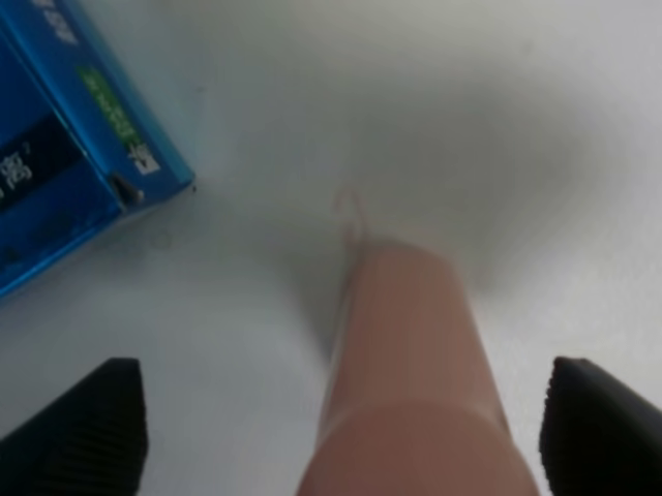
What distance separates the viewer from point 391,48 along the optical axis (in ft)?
0.48

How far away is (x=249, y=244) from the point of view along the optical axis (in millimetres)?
159

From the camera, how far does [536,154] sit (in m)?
0.15

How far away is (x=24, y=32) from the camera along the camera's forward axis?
11.3 cm

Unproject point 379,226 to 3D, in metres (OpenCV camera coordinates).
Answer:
(0.011, -0.006, 0.156)

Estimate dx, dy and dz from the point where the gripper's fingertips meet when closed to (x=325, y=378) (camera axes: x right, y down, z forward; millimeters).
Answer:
(-5, 4, 46)

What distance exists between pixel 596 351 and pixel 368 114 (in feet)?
0.27

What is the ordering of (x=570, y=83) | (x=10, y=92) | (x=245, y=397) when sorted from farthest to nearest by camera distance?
(x=245, y=397) > (x=570, y=83) > (x=10, y=92)

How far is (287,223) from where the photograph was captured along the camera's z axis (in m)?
0.16

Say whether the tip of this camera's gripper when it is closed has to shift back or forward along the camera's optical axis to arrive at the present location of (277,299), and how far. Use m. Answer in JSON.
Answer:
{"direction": "forward", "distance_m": 0.042}

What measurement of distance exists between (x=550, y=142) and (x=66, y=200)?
10.6 centimetres

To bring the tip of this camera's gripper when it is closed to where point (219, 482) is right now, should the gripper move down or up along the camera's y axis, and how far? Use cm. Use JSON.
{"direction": "down", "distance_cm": 3.4}

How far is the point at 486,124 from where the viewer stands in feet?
0.49

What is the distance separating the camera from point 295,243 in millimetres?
158

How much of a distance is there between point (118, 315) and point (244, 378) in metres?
0.04

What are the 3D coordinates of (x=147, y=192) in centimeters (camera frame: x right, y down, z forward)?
(-3.6, -1.1, 12.2)

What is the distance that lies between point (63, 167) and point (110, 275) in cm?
5.5

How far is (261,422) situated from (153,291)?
45 millimetres

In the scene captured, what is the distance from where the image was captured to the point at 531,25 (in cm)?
14.5

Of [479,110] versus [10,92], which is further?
[479,110]

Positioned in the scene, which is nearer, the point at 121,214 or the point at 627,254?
the point at 121,214

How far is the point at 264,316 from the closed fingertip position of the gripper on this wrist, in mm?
49

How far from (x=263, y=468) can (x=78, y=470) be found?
3.46 inches

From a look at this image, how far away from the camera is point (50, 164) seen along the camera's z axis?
0.374 ft

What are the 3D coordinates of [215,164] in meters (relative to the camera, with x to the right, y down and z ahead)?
(-0.029, -0.021, 0.156)

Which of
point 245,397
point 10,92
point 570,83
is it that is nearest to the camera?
point 10,92

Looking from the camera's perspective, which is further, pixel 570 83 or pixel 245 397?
pixel 245 397
